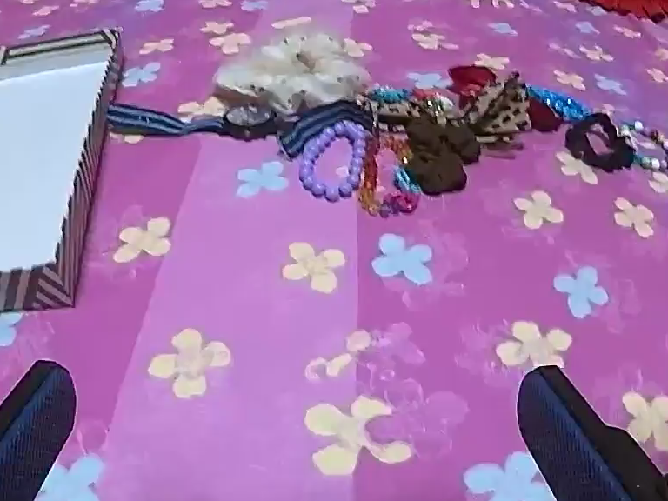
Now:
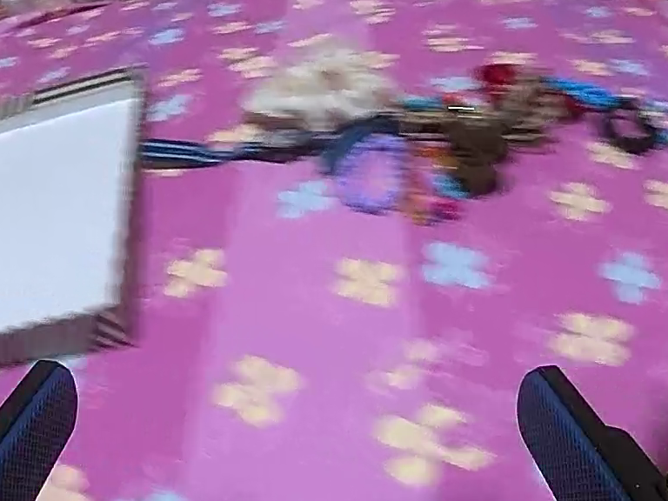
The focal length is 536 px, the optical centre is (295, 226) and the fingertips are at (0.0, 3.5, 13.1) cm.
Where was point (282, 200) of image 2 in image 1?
[240, 177]
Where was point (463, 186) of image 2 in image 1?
[421, 182]
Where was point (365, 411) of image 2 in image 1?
[297, 397]
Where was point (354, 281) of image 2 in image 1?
[302, 265]
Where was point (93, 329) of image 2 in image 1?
[35, 286]
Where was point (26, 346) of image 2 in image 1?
out of view
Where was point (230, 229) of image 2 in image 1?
[185, 200]
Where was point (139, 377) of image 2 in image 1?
[76, 340]
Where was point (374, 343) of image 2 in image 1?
[313, 329]
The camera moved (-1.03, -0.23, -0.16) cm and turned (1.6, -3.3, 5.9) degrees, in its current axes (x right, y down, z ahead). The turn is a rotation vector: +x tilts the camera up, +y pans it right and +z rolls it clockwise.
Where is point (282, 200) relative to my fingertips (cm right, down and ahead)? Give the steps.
In image 1: (240, 177)
Lens distortion: small
Without the rotation = (240, 177) rotated by (-1.6, 3.3, -5.9) degrees = (267, 197)
Shift in x = 267 - 282 = -15 px
Pixels from centre = 267 - 295 = -28 px
Depth = (focal length × move right - pixels from centre × move ahead) / shift = (536 × (-1.03) - (-28) × (-0.16)) / (-15) = (-552.08 - 4.48) / (-15) = -556.56 / (-15) = 37.1 cm
Right of the camera = (x - centre x) × depth / focal length = (282 - 295) × 37.1 / 536 = -0.9 cm
Down from the camera = (y - centre y) × depth / focal length = (200 - 226) × 37.1 / 536 = -1.8 cm
Offset = (right, down, depth) - fingertips = (-0.9, -1.8, 37.1) - (0.0, 3.5, 13.1) = (-0.9, -5.3, 24.0) cm
Would the fingertips close on that exact spot? no
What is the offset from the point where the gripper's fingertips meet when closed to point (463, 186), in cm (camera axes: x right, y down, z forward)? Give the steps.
In image 1: (421, 182)
Lens distortion: too large to triangulate
Depth by eye ≈ 35.2 cm
Right of the camera ≈ 11.4 cm
Down from the camera ≈ -2.7 cm
Offset = (right, down, depth) - fingertips = (11.4, -2.7, 35.2) - (0.0, 3.5, 13.1) = (11.4, -6.2, 22.1) cm
Would the fingertips close on that exact spot? no
